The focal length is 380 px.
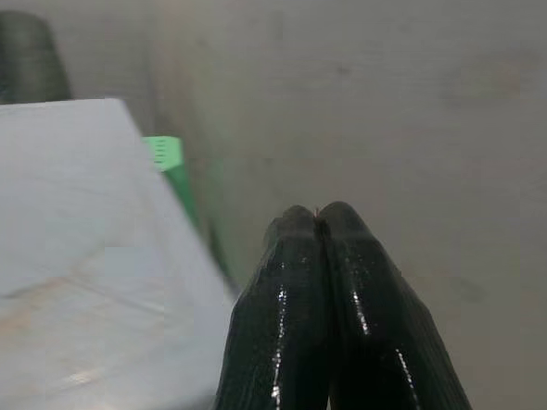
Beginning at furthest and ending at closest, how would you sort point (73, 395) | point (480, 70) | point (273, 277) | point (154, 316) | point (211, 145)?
point (211, 145) > point (480, 70) > point (154, 316) > point (73, 395) > point (273, 277)

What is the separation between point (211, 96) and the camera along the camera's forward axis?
89.9 cm

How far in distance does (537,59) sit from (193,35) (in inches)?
33.82

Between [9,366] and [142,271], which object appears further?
[142,271]

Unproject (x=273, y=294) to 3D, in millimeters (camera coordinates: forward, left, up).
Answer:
(62, 0, -15)

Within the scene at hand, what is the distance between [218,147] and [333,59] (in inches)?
20.24

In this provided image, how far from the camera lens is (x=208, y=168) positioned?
101.7 centimetres

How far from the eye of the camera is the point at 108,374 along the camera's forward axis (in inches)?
7.16

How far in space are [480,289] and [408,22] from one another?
0.803 ft

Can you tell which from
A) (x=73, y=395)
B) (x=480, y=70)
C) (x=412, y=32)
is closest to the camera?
(x=73, y=395)

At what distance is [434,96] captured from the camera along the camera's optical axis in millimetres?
322

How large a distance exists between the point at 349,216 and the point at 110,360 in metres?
0.159

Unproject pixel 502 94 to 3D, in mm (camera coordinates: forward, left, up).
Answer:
(270, -168, 81)

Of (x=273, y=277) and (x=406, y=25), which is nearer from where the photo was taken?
(x=273, y=277)

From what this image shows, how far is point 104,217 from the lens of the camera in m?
0.313

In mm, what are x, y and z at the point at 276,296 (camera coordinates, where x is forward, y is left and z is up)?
(62, -1, -15)

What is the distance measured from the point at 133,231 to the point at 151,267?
0.172 feet

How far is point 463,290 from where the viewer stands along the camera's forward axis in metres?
0.336

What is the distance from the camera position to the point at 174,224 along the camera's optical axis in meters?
0.323

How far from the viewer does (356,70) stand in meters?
0.408

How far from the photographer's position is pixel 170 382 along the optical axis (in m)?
0.180

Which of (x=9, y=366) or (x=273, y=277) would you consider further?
(x=9, y=366)

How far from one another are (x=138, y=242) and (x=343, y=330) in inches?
9.56
